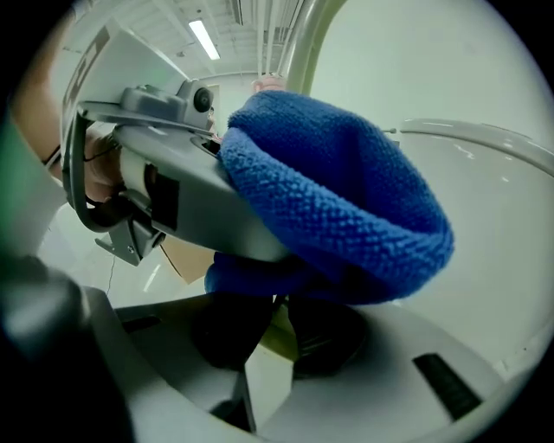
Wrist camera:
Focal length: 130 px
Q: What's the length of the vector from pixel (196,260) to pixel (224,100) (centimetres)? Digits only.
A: 431.0
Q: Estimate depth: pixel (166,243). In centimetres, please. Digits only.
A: 32.4
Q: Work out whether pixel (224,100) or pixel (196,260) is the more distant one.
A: pixel (224,100)
